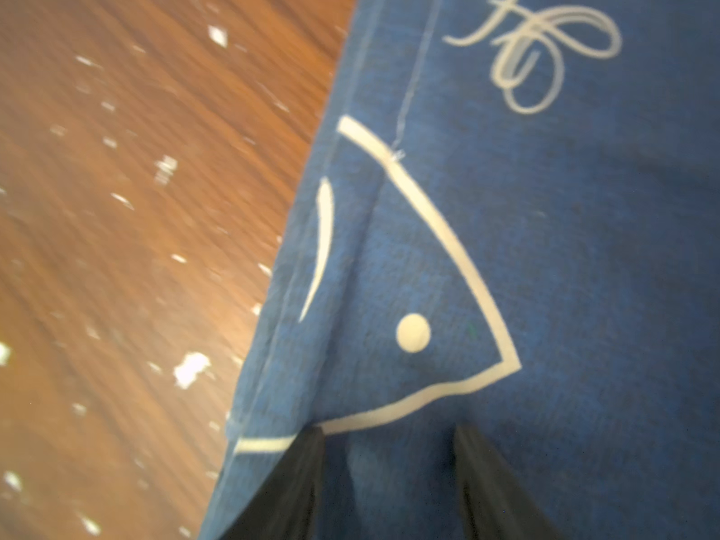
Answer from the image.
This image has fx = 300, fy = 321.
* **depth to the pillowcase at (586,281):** 0.091 m.
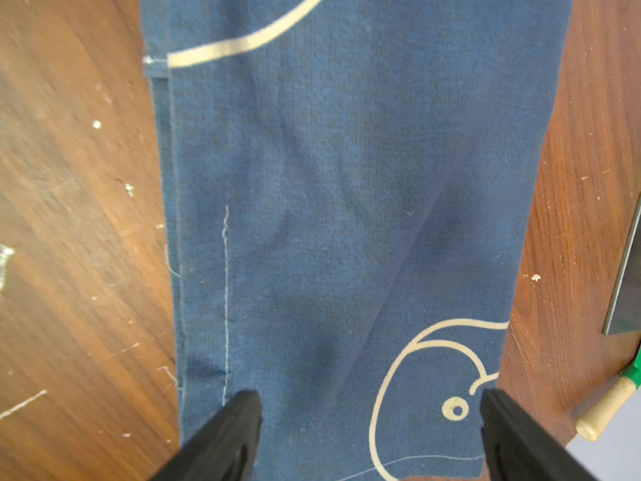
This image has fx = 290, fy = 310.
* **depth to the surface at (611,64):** 0.216 m.
